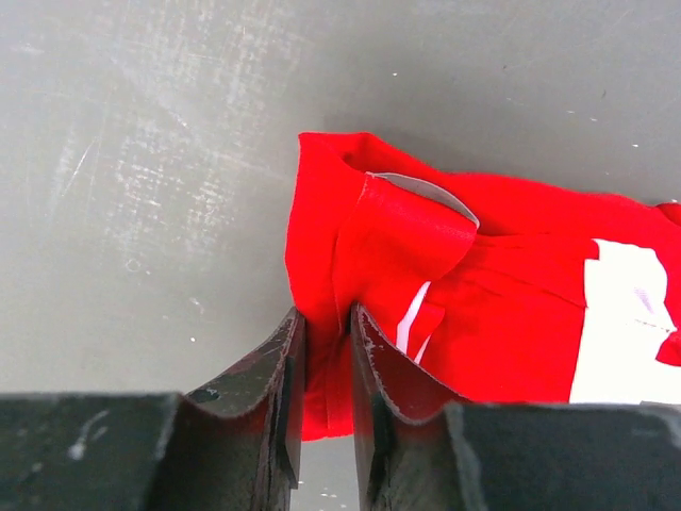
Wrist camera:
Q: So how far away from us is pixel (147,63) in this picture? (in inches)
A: 5.1 in
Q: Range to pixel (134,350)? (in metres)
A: 0.171 m
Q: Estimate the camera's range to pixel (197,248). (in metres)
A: 0.154 m
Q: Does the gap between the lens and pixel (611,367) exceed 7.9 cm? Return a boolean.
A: true
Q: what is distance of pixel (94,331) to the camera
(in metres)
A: 0.167 m
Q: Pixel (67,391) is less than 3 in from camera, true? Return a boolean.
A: false
